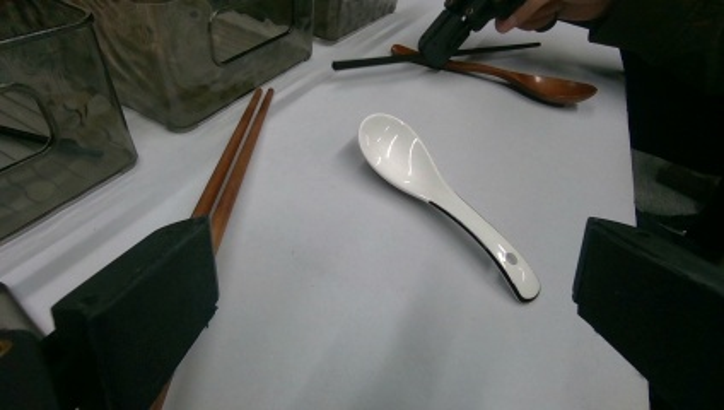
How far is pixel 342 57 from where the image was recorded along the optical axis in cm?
32.8

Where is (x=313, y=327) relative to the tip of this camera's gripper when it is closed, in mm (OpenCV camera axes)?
(-30, 43, 41)

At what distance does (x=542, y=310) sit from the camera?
0.579ft

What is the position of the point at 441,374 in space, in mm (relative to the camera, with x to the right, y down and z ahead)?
(32, 68, 148)

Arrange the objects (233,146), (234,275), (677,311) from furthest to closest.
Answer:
(233,146)
(234,275)
(677,311)

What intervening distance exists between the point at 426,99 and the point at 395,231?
14.5 centimetres

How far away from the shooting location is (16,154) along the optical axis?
192mm

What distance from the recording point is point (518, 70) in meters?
0.36

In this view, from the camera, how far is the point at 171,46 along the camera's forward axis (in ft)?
0.63

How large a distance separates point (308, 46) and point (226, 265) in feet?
0.70

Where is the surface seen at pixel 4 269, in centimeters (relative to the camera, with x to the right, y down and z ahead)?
(-14.8, 2.6, 15.2)

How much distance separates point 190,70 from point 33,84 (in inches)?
3.12

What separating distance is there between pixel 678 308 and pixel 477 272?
12.6 cm

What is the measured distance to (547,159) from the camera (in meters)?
0.27

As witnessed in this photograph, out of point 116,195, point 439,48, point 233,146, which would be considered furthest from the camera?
point 439,48

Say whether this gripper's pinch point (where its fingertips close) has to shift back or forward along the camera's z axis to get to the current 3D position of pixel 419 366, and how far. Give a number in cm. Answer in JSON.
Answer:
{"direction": "forward", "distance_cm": 3.6}

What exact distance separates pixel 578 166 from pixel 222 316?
0.25 m

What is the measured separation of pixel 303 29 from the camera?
0.952 feet

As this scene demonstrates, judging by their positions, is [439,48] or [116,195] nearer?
[116,195]

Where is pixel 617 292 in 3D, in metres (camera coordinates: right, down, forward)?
(0.050, 0.017, 0.072)

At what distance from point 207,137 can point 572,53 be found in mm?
407

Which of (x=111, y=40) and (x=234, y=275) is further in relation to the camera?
(x=111, y=40)

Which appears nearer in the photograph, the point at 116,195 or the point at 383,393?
the point at 383,393

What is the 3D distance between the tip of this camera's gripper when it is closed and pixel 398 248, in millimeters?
78

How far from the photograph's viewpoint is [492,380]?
0.15 metres

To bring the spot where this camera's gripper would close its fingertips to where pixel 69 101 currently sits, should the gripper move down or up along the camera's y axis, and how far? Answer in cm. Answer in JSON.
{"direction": "up", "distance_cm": 5.2}

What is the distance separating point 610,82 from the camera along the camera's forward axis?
14.79 inches
